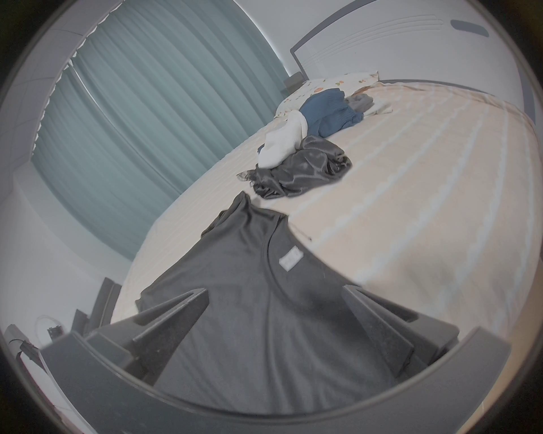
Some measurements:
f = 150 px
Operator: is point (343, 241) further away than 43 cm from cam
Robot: No.
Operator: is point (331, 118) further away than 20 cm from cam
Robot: Yes.
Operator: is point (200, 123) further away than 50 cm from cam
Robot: Yes.
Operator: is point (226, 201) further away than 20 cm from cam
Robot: Yes.
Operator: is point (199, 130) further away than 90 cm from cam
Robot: Yes.
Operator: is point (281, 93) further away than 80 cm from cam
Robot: Yes.
